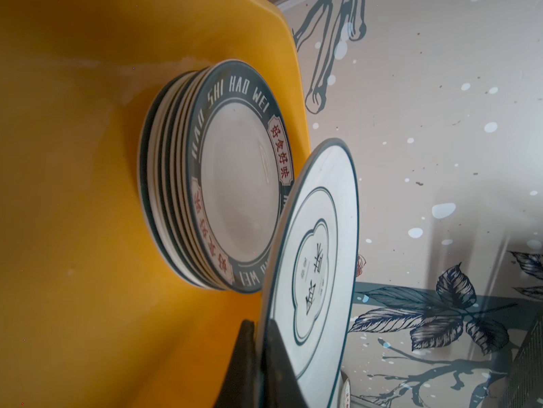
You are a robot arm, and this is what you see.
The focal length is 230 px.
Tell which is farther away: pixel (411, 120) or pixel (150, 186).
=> My answer is pixel (411, 120).
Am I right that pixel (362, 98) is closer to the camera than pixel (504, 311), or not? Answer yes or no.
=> yes
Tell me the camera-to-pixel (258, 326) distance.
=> Pixel (258, 326) sits about 0.085 m away.
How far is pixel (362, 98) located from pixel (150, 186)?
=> About 0.317 m, straight-line.
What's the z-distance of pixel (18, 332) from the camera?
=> I'd say 0.102 m.
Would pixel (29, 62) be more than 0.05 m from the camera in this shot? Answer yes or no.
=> yes
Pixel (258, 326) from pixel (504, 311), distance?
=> Roughly 0.622 m in a straight line.
